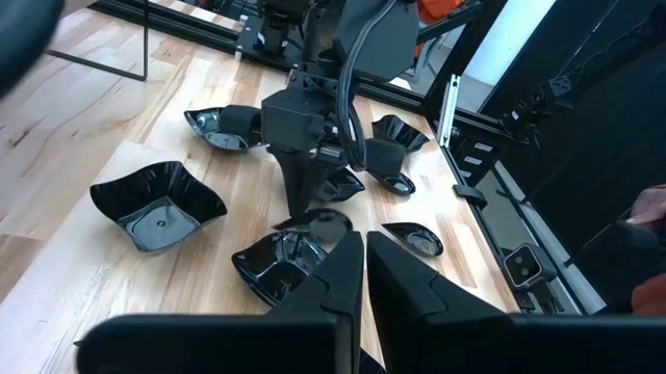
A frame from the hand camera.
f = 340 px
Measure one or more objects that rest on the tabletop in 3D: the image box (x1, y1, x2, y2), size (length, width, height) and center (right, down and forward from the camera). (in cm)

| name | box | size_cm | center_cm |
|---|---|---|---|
| black square bowl | [89, 161, 227, 252] | [8.4, 8.0, 3.4] | [-15.9, 2.3, 31.6] |

